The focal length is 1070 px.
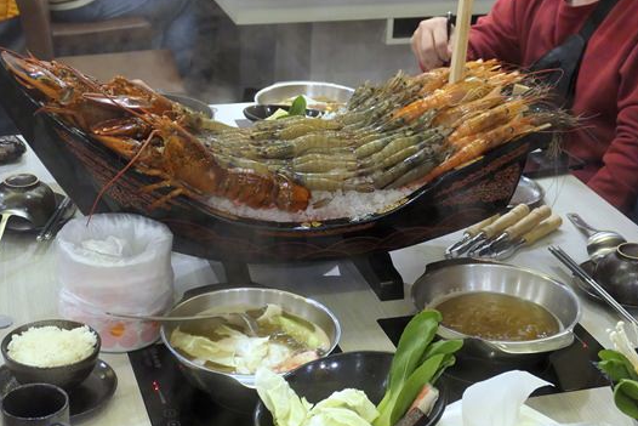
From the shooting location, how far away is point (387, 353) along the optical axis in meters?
1.39

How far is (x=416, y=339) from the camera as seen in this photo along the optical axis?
1313 mm

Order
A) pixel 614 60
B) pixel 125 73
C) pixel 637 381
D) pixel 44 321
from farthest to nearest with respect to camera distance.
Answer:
1. pixel 125 73
2. pixel 614 60
3. pixel 44 321
4. pixel 637 381

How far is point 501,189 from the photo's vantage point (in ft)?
5.83

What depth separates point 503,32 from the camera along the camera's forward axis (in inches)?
106

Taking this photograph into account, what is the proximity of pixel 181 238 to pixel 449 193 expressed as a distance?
43 cm

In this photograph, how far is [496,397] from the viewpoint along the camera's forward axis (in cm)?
126

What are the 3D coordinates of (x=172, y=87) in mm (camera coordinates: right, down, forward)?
(-451, -385, 3283)

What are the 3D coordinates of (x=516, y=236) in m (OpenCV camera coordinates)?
(0.36, 0.04, 1.95)

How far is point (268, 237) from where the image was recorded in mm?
1664

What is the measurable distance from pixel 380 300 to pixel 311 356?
12.2 inches

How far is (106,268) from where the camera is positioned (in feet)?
5.09

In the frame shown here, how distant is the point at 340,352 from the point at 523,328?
1.12 ft

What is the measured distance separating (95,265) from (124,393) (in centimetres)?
19

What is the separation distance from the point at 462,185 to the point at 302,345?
1.24 feet

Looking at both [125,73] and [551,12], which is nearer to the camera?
[551,12]

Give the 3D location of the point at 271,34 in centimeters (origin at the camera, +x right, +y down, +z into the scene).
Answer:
(-21, -77, 462)

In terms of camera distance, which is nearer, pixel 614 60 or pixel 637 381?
pixel 637 381

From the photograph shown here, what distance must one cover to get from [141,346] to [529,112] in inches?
29.1

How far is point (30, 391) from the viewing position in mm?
1374

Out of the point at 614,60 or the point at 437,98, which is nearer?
the point at 437,98

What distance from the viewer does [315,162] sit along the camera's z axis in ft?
5.70

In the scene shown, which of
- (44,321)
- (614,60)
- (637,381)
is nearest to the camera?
(637,381)
